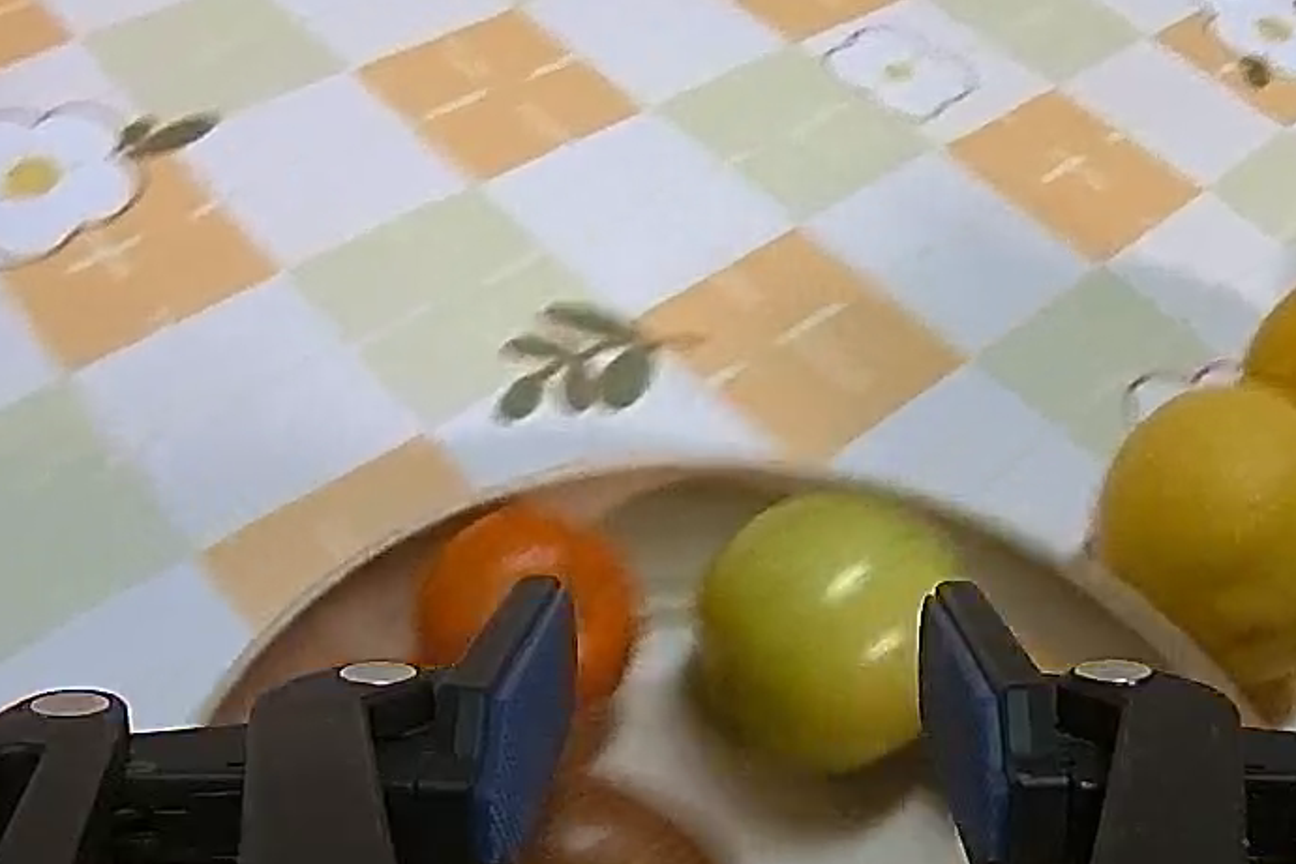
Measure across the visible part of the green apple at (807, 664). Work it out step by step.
Actual size ≈ 4.7 cm
Endpoints: (778, 768), (856, 495)
Size in pixels = √((856 − 778)² + (768 − 495)²) = 284 px
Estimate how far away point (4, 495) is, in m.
0.248
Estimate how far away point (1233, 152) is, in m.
0.399
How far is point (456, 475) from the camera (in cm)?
27.4
